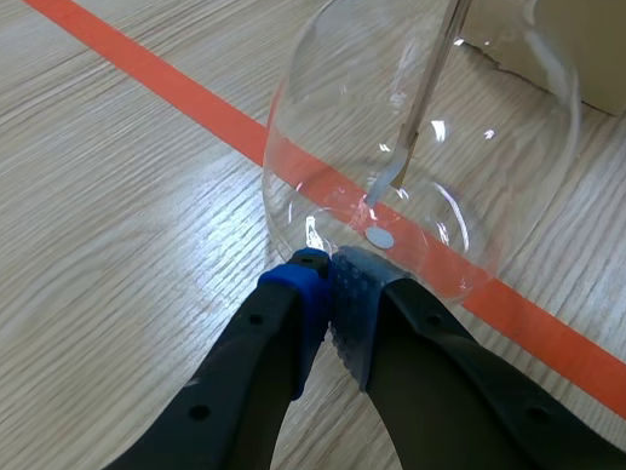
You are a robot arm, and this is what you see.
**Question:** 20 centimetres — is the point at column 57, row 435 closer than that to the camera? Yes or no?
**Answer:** yes

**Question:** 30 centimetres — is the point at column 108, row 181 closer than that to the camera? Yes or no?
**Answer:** yes

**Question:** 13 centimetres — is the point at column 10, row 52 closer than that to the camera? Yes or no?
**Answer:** no

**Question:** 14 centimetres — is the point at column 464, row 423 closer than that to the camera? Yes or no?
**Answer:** yes

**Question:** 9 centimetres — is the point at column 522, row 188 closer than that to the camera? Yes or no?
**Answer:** no

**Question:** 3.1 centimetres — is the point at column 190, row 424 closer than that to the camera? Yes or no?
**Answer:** no

